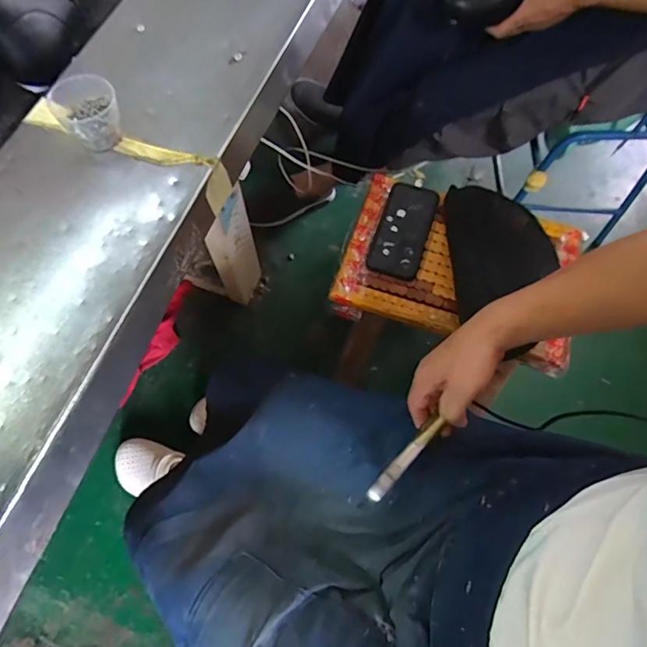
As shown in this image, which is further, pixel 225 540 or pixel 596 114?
pixel 596 114

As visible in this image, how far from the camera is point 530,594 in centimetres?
33.1

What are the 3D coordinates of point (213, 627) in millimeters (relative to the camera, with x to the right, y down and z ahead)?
(-118, 327, 506)

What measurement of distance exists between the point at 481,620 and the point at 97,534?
3.096 feet

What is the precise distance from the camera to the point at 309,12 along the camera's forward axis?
612 mm

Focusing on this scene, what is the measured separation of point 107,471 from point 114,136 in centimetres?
83.7

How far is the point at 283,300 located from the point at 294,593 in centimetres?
85.0

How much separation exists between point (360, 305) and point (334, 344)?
56.5cm

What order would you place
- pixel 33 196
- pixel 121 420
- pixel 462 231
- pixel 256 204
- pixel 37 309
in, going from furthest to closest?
pixel 256 204 > pixel 121 420 > pixel 462 231 > pixel 33 196 > pixel 37 309

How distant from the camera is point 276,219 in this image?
1.35 m

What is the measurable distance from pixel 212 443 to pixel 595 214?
3.738 feet

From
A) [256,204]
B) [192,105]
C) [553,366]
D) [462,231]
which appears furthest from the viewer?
[256,204]

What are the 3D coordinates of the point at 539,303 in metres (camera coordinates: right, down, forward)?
(0.194, -0.018, 0.422)

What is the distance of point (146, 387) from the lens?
1.15 metres

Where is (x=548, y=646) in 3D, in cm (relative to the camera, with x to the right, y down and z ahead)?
(14.7, 21.2, 30.8)

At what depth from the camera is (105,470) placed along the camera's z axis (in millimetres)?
1081

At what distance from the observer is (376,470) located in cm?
52.9

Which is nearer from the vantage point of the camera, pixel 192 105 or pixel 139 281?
pixel 139 281

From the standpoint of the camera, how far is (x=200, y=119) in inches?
20.51

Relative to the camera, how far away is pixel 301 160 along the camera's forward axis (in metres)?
1.00

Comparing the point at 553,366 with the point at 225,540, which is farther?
the point at 553,366

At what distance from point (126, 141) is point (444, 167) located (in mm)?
1144

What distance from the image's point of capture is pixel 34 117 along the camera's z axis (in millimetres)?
512
